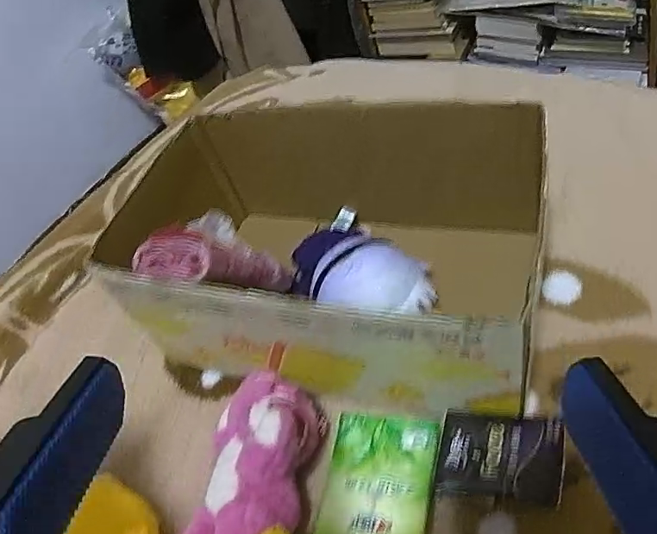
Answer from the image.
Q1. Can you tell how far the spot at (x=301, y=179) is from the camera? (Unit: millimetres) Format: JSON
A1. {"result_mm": 380}

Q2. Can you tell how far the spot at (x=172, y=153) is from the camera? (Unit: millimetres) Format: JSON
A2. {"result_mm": 348}

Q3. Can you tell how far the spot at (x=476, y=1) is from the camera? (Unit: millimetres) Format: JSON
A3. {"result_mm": 1030}

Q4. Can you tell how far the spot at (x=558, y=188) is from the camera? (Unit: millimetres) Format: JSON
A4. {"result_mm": 382}

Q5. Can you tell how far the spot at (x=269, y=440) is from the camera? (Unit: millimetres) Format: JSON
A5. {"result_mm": 249}

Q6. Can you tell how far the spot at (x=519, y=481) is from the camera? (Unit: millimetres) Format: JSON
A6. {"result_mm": 234}

